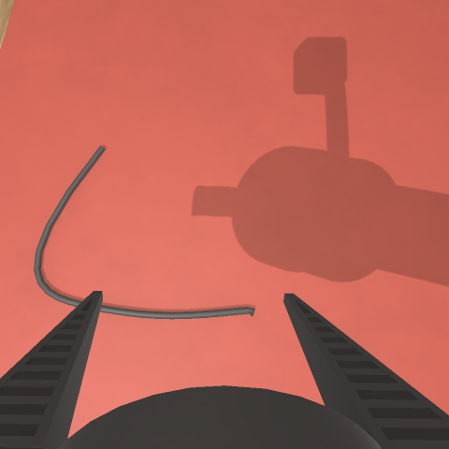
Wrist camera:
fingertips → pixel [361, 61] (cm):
30
